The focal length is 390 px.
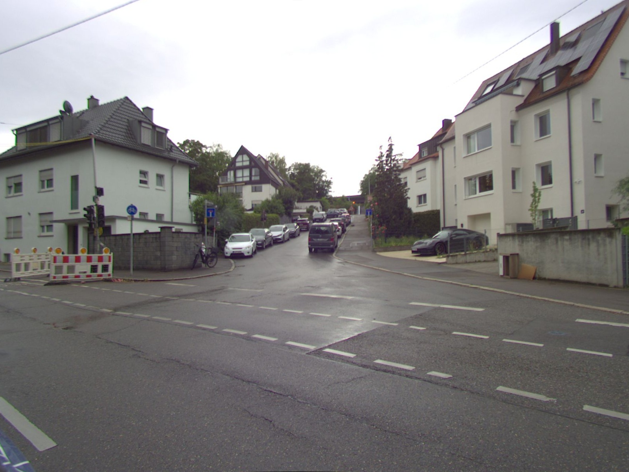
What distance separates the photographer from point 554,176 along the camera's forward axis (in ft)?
77.1

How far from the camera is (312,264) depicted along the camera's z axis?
21.1 metres

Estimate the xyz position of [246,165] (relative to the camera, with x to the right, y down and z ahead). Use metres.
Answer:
(-12.19, -12.24, 69.25)

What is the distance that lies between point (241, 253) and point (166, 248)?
730 centimetres

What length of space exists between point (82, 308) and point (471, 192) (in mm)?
26440

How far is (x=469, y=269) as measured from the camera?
52.9ft

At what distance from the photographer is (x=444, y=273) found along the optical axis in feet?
49.2

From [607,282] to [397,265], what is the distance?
862 centimetres

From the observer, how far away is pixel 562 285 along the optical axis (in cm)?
1105

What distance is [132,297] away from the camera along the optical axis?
35.0 ft

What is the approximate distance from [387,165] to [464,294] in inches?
957

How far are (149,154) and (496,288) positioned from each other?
2410 cm

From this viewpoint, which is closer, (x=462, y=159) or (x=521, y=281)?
(x=521, y=281)

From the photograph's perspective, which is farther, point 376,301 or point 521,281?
point 521,281

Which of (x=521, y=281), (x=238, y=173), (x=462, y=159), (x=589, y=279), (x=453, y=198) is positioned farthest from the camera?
(x=238, y=173)

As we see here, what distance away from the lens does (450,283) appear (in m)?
11.9

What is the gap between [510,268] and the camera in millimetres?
13714

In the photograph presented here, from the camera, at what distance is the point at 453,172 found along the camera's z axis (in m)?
32.2

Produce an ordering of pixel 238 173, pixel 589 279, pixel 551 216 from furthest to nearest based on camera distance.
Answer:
pixel 238 173
pixel 551 216
pixel 589 279

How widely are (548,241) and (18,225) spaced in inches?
1289

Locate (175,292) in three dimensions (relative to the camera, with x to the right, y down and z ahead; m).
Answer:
(-4.31, 1.69, 12.01)

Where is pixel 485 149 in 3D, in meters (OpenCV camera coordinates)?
(11.52, -5.69, 26.92)

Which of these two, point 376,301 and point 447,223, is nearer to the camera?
point 376,301
